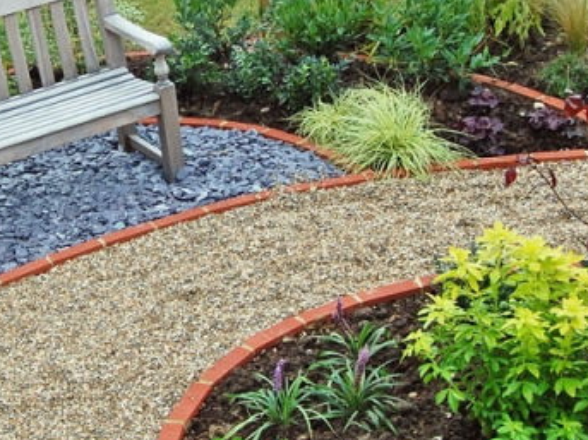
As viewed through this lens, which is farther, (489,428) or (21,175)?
(21,175)

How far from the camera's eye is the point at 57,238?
5.80 metres

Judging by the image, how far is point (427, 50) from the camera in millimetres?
6517

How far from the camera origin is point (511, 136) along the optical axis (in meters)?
6.36

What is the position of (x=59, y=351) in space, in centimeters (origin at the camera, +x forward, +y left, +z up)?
(501, 89, -50)

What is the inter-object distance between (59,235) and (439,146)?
1793 millimetres

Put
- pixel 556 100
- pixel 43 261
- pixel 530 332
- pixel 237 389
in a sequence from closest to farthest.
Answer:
1. pixel 530 332
2. pixel 237 389
3. pixel 43 261
4. pixel 556 100

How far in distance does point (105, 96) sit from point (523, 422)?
2.87 meters

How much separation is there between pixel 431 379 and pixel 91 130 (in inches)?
95.2

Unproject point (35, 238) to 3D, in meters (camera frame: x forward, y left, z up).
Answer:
(5.81, 1.14, -0.08)

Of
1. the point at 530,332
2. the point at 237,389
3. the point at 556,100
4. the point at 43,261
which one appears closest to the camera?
the point at 530,332

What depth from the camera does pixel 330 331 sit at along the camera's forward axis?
16.2 feet

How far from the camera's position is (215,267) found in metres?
5.49

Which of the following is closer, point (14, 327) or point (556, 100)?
point (14, 327)

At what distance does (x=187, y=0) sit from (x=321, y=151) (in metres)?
1.22

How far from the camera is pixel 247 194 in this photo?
6051mm

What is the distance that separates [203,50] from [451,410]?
3243mm

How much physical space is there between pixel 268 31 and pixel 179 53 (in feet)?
1.60

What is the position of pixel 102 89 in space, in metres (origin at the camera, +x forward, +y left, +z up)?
(6.27, 0.91, 0.62)

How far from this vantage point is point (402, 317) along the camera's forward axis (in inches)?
194

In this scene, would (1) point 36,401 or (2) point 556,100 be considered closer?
(1) point 36,401

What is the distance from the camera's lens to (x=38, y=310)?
5.28 meters

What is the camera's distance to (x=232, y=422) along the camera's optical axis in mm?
4473
